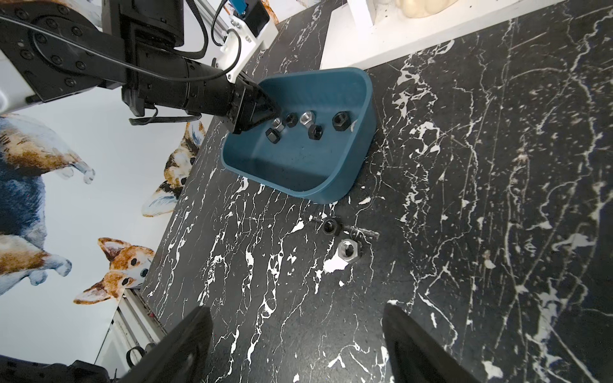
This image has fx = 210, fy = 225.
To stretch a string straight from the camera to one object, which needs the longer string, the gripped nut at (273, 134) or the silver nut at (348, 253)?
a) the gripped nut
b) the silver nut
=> a)
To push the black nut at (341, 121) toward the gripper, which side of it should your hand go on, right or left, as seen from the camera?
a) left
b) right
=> b)
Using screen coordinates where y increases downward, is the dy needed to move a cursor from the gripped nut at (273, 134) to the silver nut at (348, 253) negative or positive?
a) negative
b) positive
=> b)
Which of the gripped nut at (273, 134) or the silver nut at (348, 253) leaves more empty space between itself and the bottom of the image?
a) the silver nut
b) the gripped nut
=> b)
